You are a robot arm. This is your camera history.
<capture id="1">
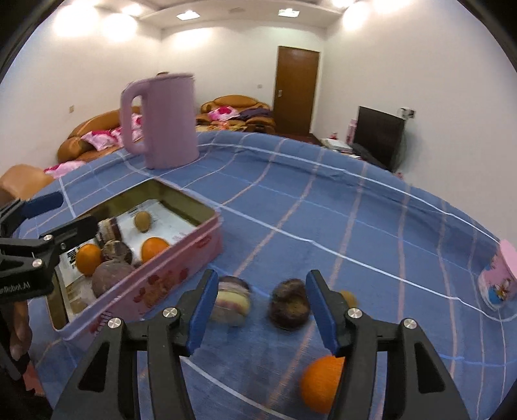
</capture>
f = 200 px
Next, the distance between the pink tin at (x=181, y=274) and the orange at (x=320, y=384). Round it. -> about 15 centimeters
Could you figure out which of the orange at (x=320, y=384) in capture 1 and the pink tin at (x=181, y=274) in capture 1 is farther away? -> the pink tin
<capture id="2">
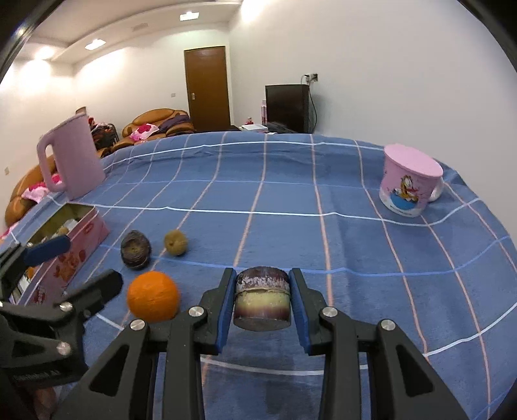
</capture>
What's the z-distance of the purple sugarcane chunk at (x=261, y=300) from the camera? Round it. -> about 10 centimeters
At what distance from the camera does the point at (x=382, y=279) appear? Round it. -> about 16 centimeters
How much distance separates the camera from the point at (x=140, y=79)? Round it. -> about 270 centimeters
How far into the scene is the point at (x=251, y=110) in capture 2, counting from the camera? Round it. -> about 285 centimeters
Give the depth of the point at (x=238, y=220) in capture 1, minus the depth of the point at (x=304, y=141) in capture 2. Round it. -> -8 centimeters
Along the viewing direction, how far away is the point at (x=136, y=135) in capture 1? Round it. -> about 205 centimeters
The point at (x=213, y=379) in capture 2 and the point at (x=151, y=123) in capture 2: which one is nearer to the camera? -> the point at (x=213, y=379) in capture 2
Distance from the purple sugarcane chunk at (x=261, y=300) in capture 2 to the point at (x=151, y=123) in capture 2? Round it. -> about 406 centimeters
